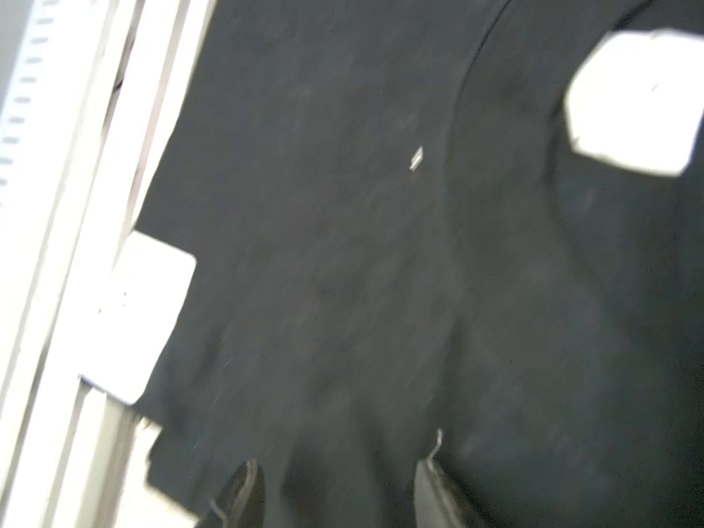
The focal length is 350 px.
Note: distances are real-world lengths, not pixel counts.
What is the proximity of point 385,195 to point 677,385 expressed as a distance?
0.277 ft

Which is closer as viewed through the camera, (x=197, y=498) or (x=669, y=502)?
(x=669, y=502)

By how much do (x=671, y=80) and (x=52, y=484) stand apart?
0.823 feet

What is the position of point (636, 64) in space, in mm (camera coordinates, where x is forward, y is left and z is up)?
(97, -75, 49)

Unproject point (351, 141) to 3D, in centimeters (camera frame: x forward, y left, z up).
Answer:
(11.7, 0.0, 3.7)

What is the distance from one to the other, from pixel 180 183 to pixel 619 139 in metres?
0.144

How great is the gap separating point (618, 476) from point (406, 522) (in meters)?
0.052

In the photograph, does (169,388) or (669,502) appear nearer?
(669,502)

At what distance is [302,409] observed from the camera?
0.106m

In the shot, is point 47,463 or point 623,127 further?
point 47,463

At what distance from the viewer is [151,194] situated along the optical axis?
142 millimetres

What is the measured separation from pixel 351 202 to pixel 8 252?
186 mm

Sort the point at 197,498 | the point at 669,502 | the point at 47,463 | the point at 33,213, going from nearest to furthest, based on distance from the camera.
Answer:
the point at 669,502, the point at 197,498, the point at 47,463, the point at 33,213

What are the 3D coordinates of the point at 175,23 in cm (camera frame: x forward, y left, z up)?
(17.0, 8.5, 10.7)

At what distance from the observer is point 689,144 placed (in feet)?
0.297

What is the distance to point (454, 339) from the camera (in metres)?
0.097

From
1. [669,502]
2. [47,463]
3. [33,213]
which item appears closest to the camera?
[669,502]

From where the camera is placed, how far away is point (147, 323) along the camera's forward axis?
5.25 inches

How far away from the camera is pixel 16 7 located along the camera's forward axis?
209 millimetres

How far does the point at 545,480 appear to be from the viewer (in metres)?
0.085

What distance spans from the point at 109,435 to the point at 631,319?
0.183 metres

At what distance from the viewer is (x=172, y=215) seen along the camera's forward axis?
5.41 inches

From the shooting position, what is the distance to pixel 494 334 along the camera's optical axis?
0.094 m
